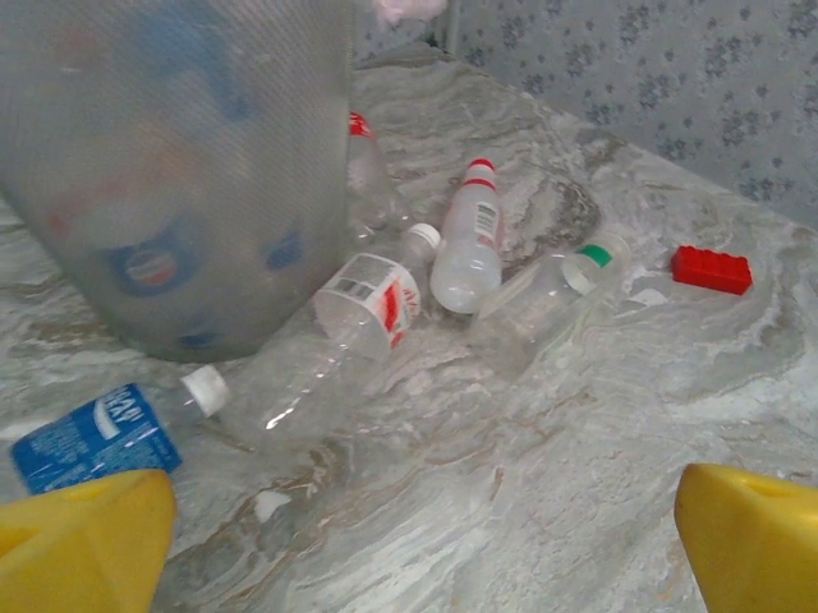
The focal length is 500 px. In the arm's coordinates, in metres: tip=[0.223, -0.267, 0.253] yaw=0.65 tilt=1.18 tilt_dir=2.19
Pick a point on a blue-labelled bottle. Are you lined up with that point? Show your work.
Blue-labelled bottle: at (96, 438)
Spot straight below the gripper: below the picture
Offset right in the picture: about -0.168 m
Offset up in the picture: about 0.093 m
Picture right, in the arm's axes = (cos(yaw), sin(yaw)) = (cos(0.65), sin(0.65)) = (0.796, 0.605)
Picture up, in the arm's axes = (-sin(yaw), cos(yaw)) = (-0.605, 0.796)
Move = offset right * picture right + offset up * picture up = -0.168 * (0.796, 0.605) + 0.093 * (-0.605, 0.796) = (-0.190, -0.028) m
Target = tip + move = (0.223, -0.267) + (-0.190, -0.028) = (0.033, -0.295) m
Distance to move = sqrt((-0.190)^2 + (-0.028)^2) = 0.192 m
Lined up (within 0.02 m)? 0.192 >= 0.02, so no
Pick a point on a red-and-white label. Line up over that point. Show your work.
Red-and-white label: at (368, 289)
Spot straight below the gripper: below the picture
Offset right in the picture: about -0.025 m
Offset up in the picture: about 0.212 m
Picture right, in the arm's axes = (cos(yaw), sin(yaw)) = (cos(0.65), sin(0.65)) = (0.796, 0.605)
Picture up, in the arm's axes = (-sin(yaw), cos(yaw)) = (-0.605, 0.796)
Move = offset right * picture right + offset up * picture up = -0.025 * (0.796, 0.605) + 0.212 * (-0.605, 0.796) = (-0.148, 0.154) m
Target = tip + move = (0.223, -0.267) + (-0.148, 0.154) = (0.075, -0.113) m
Distance to move = sqrt((-0.148)^2 + 0.154^2) = 0.214 m
Lined up before the move (within 0.02 m)? 0.214 >= 0.02, so no
